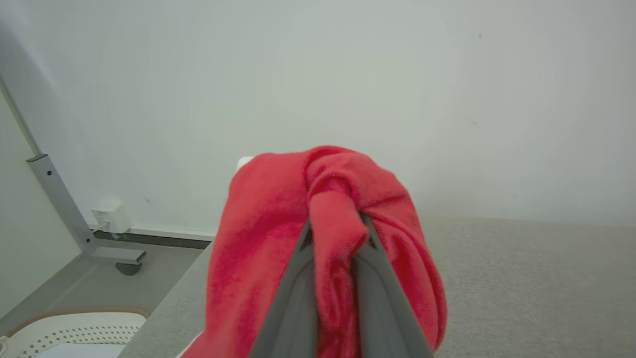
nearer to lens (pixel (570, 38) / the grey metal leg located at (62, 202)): pixel (570, 38)
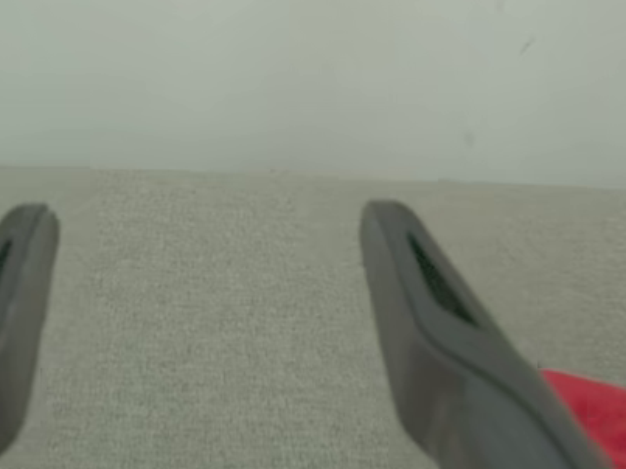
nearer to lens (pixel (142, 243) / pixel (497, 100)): pixel (142, 243)
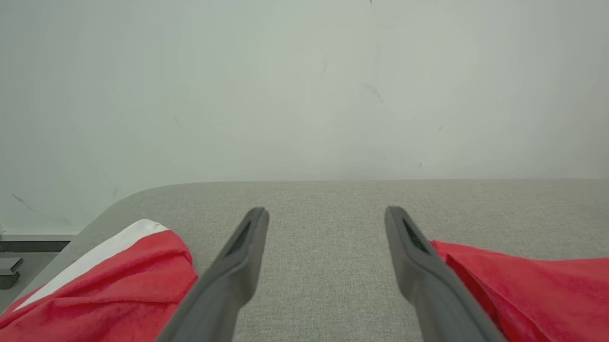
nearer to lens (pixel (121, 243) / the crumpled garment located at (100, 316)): the crumpled garment located at (100, 316)
